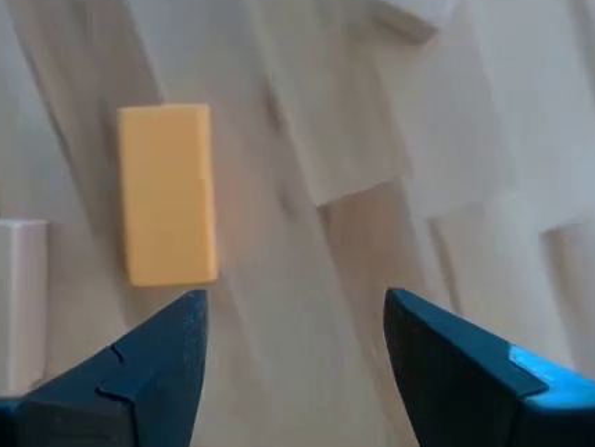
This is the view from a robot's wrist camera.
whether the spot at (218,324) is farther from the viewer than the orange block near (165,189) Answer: yes
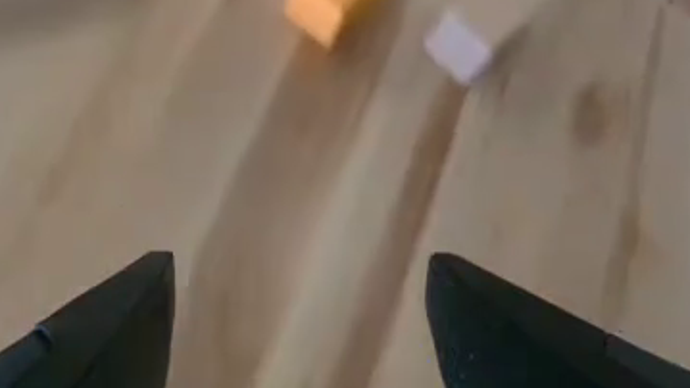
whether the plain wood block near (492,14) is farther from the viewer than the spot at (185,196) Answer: yes
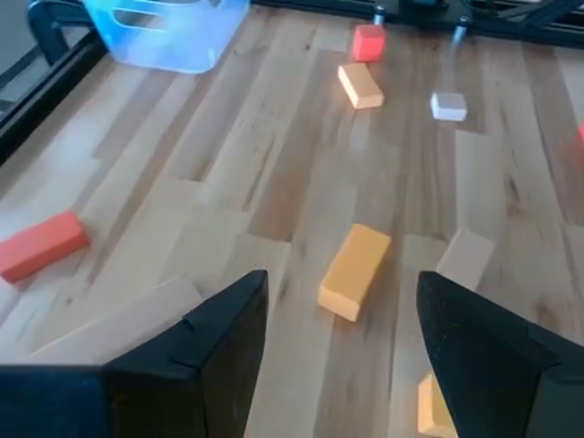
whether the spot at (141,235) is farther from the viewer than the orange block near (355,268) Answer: yes
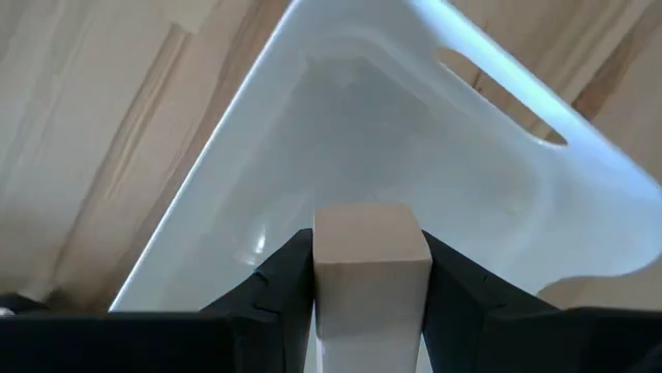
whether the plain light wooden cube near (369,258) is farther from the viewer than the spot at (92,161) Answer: no
